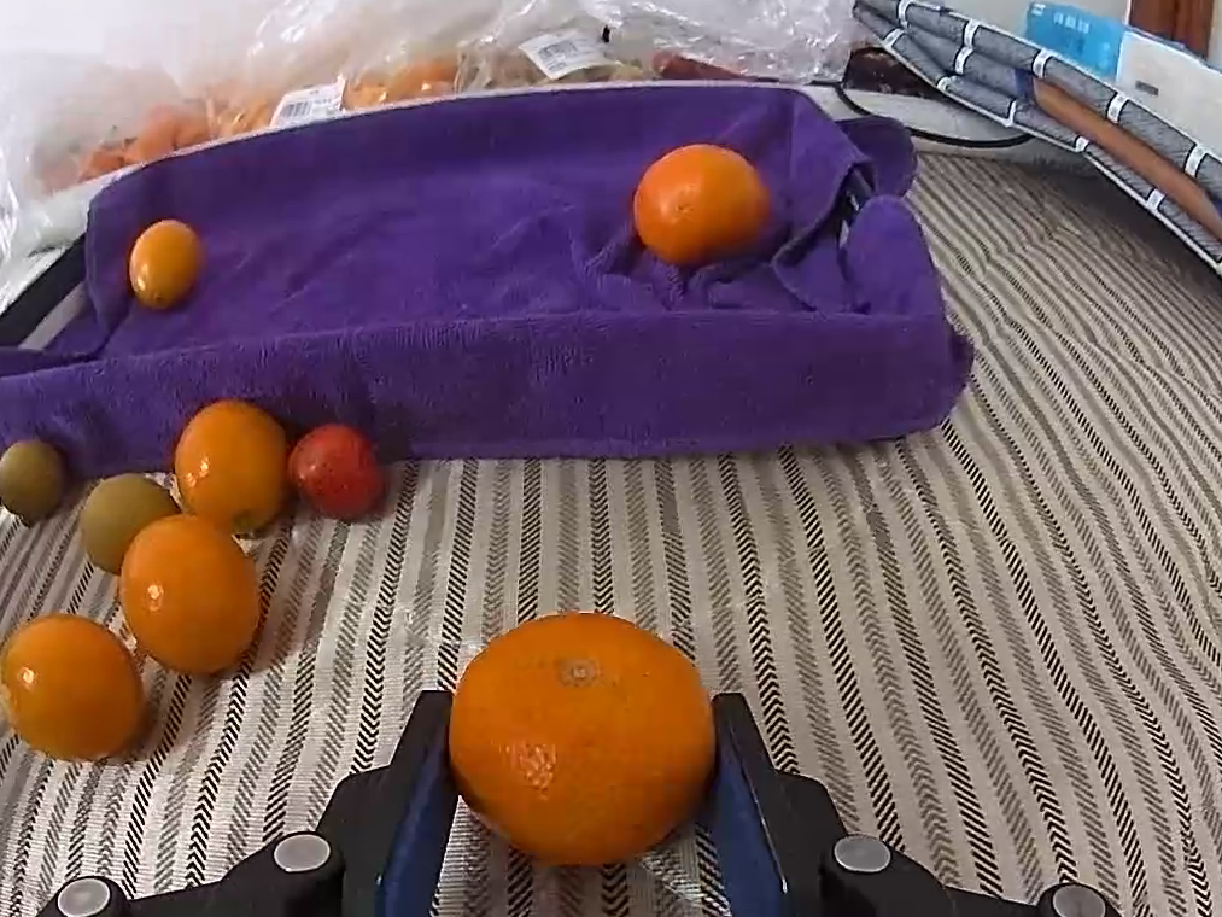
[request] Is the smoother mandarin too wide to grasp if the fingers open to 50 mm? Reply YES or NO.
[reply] NO
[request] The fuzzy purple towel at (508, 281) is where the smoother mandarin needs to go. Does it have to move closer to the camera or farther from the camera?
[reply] farther
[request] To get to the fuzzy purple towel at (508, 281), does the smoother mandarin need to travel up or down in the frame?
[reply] up
